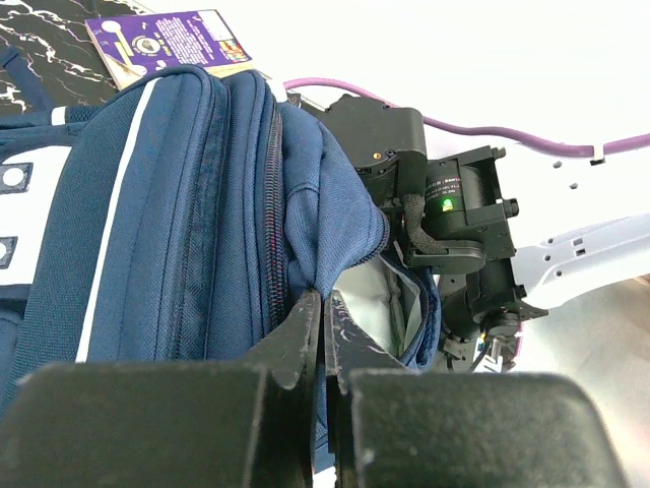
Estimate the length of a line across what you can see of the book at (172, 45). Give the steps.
True span ~ 20.0 cm
Opposite edges: (99, 54), (236, 38)
Span in pixels = sqrt((236 - 99)**2 + (54 - 38)**2) = 138 px
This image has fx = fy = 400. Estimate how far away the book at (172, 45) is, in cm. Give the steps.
Depth = focal length * true span / span in pixels = 400 * 20.0 / 138 = 58.0 cm
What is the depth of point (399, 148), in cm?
23.7
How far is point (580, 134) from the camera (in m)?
0.596
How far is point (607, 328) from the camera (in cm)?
62.5
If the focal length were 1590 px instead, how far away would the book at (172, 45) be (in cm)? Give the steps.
Depth = focal length * true span / span in pixels = 1590 * 20.0 / 138 = 230.4 cm
